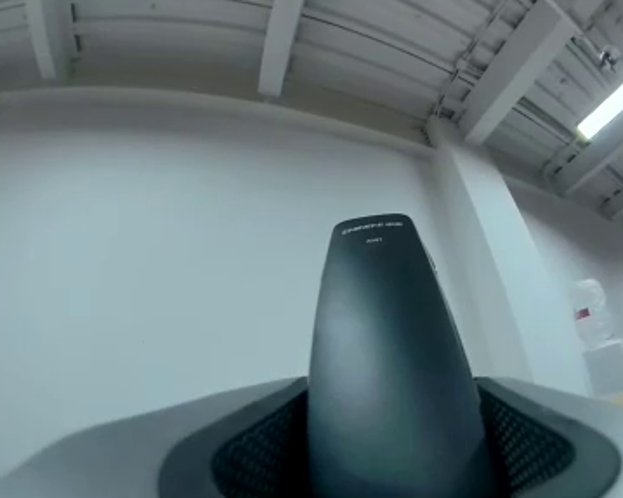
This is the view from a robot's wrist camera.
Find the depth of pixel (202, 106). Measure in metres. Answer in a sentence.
Looking through the camera, pixel (202, 106) is about 1.66 metres away.
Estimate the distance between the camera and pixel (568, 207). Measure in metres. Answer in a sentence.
Pixel (568, 207) is at a depth of 2.22 metres.
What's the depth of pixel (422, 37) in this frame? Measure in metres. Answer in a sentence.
The image puts pixel (422, 37) at a depth of 1.45 metres.
